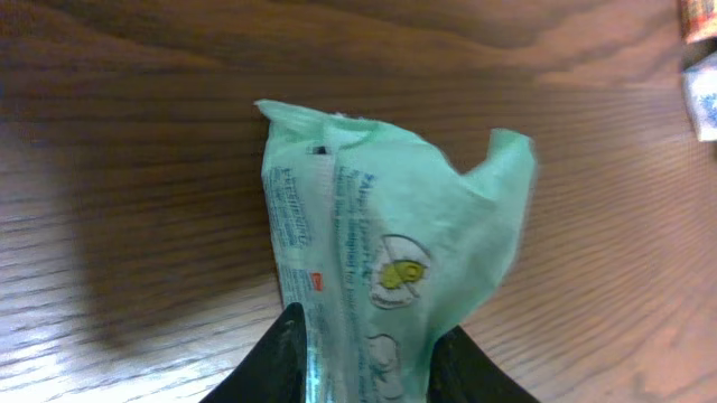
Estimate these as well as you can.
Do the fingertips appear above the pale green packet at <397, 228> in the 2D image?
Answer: no
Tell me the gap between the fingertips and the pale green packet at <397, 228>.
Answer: 0.033 m
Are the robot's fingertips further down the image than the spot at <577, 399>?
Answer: no
